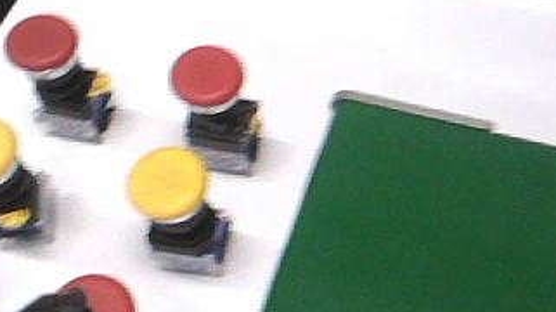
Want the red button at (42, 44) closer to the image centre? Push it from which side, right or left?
Left
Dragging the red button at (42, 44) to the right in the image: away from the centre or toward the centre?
Toward the centre
